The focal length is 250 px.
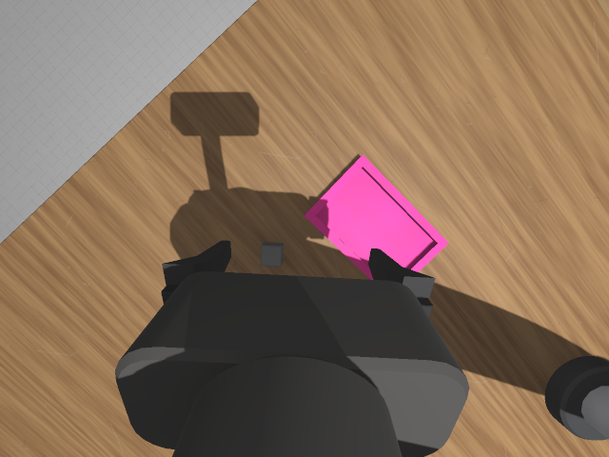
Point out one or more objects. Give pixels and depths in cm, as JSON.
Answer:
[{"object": "tray", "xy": [374, 220], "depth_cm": 25.8}, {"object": "block", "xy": [271, 254], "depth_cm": 24.3}]

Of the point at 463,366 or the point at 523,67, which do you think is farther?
the point at 463,366

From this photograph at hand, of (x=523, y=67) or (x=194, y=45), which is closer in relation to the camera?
(x=523, y=67)

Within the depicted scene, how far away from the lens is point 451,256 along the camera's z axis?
267mm

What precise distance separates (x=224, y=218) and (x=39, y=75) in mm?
1319

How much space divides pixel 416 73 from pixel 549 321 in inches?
11.96

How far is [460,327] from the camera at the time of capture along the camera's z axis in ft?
0.91

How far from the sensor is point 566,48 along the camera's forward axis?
9.52 inches

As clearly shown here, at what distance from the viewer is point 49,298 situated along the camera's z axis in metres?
0.27

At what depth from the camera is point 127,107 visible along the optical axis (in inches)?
38.95

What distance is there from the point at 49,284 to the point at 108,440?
19.3 centimetres

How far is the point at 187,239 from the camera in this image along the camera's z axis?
10.28 inches

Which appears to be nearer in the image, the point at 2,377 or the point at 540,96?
the point at 540,96

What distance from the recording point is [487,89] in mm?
246

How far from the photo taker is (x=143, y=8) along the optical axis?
3.100ft

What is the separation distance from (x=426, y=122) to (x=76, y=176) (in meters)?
0.35

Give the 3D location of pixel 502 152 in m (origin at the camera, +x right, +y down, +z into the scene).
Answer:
(0.201, -0.077, 0.254)

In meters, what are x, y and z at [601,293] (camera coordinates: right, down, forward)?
(0.327, 0.072, 0.275)
